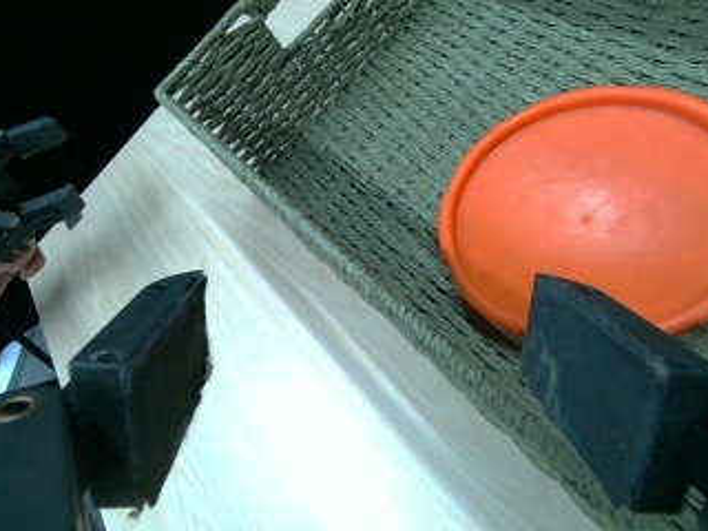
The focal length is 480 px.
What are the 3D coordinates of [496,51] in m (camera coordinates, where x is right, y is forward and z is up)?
(0.100, 0.346, 0.151)

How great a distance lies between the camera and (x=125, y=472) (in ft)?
0.22

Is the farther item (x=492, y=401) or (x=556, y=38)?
(x=556, y=38)

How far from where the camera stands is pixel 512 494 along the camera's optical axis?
234mm

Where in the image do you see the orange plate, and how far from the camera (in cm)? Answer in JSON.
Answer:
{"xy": [613, 204], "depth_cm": 25.2}

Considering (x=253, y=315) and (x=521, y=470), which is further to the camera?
(x=253, y=315)

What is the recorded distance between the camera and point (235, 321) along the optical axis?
1.168 feet

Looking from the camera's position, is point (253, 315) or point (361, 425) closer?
point (361, 425)

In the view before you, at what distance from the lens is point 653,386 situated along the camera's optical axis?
0.07 metres

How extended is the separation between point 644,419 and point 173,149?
1.649 ft

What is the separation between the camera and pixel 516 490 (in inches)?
9.19

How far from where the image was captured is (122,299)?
0.43 m

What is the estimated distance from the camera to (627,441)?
7.5cm

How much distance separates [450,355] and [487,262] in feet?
0.41

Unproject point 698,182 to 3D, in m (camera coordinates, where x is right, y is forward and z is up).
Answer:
(0.162, 0.238, 0.039)

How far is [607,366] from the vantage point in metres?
0.08

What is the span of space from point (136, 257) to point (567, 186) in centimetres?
37.2
